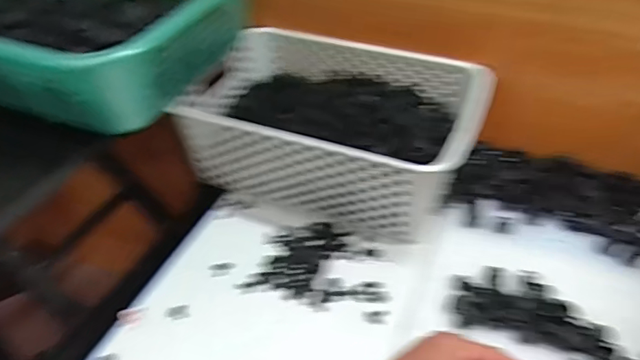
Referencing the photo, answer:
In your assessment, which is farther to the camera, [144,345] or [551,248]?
[551,248]

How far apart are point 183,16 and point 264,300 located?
268 mm

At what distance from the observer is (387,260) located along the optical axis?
51.8cm

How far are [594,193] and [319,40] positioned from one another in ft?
1.209

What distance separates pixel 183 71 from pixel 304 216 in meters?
0.197

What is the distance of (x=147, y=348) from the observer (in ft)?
1.485

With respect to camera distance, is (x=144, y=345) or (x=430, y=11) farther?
(x=430, y=11)

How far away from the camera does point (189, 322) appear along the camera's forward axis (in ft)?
1.553

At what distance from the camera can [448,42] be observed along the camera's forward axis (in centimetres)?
68.9

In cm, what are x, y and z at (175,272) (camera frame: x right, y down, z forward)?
(-14.3, 9.1, 51.1)

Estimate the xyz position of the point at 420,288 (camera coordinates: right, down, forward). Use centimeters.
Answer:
(9.4, 10.1, 48.5)

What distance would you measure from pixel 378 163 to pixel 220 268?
0.623ft

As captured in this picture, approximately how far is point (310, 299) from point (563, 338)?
0.222 metres

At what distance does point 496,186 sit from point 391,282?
17.6 centimetres

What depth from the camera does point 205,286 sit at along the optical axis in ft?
1.641

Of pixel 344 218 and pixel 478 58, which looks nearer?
pixel 344 218

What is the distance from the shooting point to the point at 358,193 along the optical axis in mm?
512

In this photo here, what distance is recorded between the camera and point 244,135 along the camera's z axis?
1.721 ft

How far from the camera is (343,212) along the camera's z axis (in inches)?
21.30

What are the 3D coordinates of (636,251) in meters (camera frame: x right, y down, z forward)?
(0.305, 0.068, 0.500)

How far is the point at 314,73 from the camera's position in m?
0.680

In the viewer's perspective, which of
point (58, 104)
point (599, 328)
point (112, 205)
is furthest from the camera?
point (112, 205)

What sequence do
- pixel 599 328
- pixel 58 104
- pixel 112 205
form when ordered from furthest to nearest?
pixel 112 205 → pixel 58 104 → pixel 599 328
